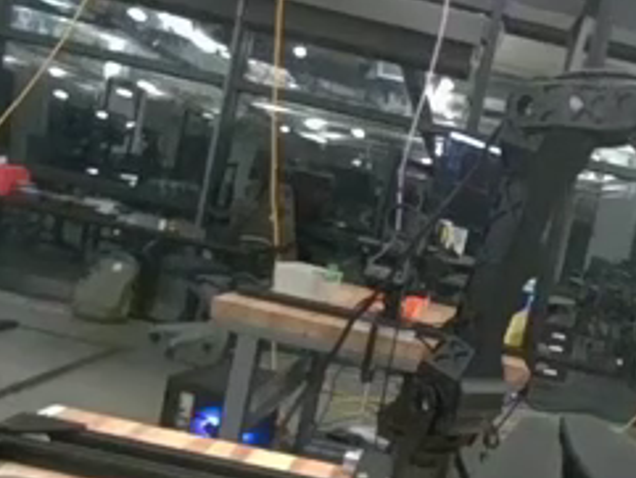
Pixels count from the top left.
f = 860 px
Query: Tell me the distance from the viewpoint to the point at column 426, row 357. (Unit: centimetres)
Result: 76.1 centimetres.
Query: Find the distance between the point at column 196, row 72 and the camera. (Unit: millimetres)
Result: 4722 millimetres.
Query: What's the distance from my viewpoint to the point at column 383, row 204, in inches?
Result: 179.7 inches.
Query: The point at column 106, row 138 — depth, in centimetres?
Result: 471.6 centimetres.
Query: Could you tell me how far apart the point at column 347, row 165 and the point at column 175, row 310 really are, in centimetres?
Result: 118.5 centimetres.
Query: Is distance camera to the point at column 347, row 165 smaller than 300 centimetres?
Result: No.
